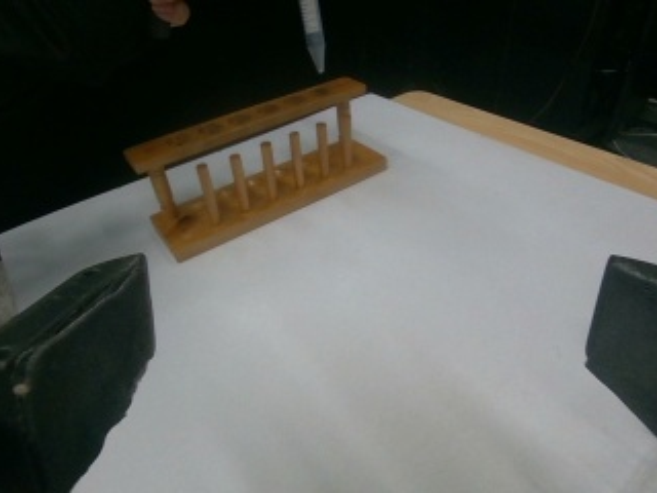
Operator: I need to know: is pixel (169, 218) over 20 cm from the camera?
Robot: yes
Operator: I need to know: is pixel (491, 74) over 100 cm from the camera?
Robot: yes
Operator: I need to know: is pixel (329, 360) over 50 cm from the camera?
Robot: no
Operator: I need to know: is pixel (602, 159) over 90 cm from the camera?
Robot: no
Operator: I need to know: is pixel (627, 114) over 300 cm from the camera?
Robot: no
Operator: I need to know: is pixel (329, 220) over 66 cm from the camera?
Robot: no
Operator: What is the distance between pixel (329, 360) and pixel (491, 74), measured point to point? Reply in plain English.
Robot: Just about 146.7 cm.
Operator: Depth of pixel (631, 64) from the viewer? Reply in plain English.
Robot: Pixel (631, 64) sits about 139.1 cm away.
